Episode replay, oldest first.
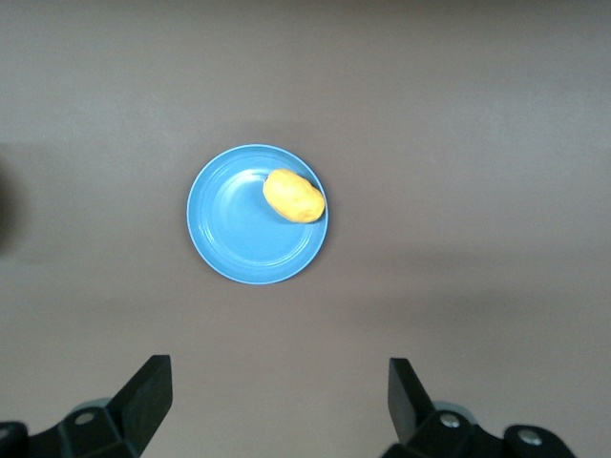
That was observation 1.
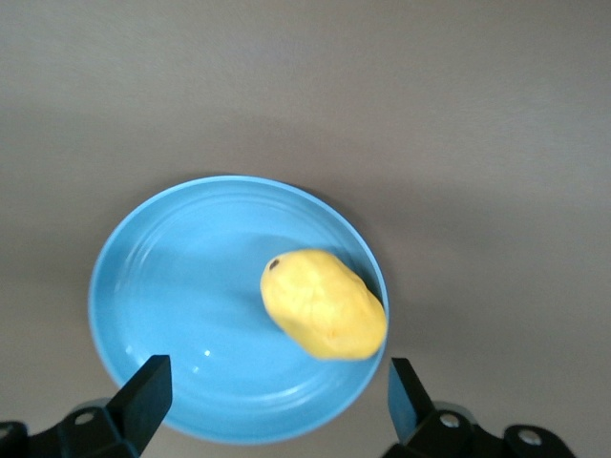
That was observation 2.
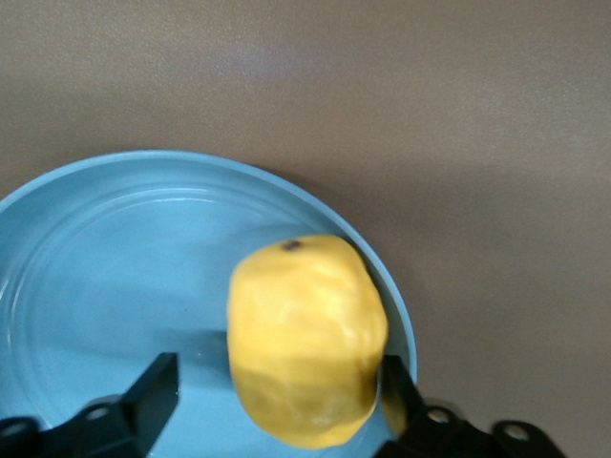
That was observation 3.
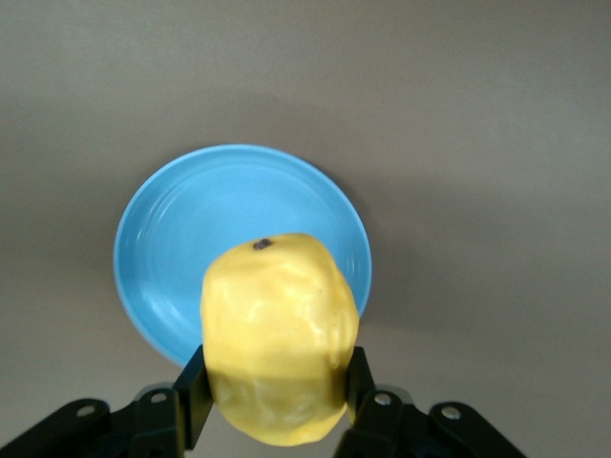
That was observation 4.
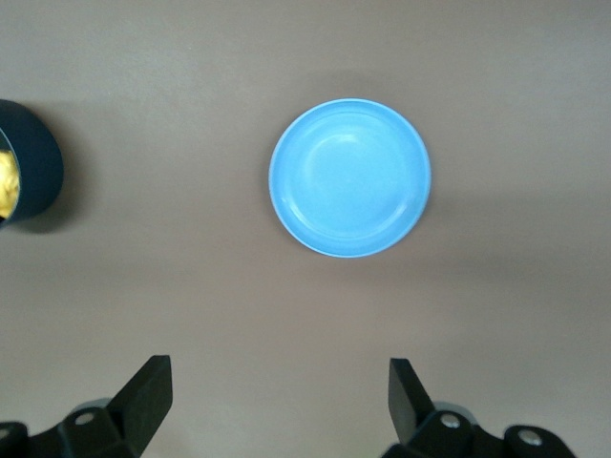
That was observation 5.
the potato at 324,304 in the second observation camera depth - 211 millimetres.
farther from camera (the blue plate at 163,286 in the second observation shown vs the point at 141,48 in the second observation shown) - The blue plate at 163,286 in the second observation shown.
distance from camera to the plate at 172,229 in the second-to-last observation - 291 millimetres.
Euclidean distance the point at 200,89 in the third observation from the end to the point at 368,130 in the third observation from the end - 70 millimetres.
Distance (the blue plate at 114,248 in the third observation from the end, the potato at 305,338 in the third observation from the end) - 93 millimetres.
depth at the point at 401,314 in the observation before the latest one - 326 millimetres.
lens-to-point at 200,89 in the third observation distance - 146 millimetres.
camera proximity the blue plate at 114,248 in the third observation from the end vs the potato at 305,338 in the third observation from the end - The potato.
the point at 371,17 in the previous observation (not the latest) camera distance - 258 millimetres.
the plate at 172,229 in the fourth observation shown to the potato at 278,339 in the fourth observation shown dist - 194 millimetres.
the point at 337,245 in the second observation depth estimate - 246 millimetres.
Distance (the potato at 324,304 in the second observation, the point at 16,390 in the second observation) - 260 millimetres.
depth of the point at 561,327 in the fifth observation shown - 524 millimetres.
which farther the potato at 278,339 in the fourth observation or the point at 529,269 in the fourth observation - The point at 529,269 in the fourth observation.
